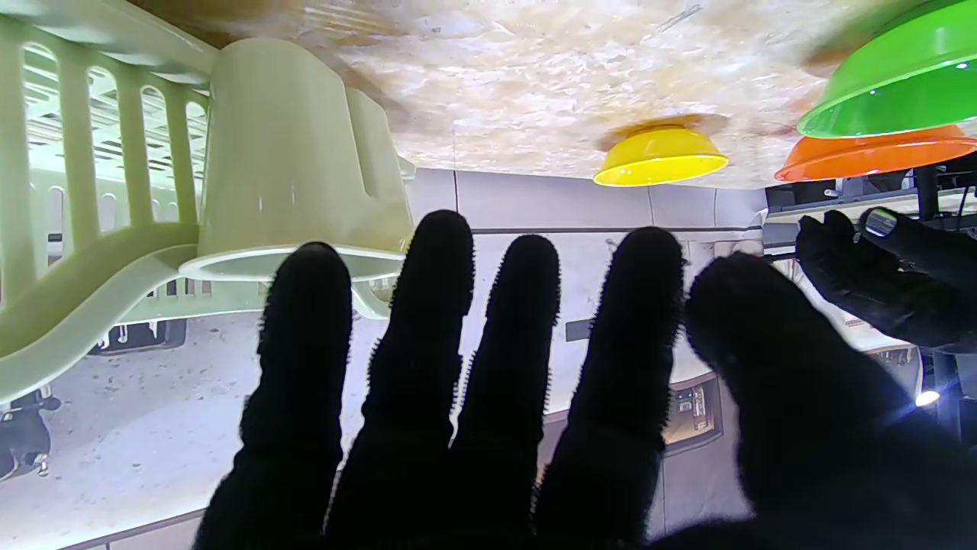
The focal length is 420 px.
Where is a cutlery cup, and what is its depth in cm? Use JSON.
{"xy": [294, 161], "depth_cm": 17.4}
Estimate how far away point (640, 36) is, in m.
0.293
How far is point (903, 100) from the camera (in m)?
0.365
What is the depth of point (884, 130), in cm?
37.3
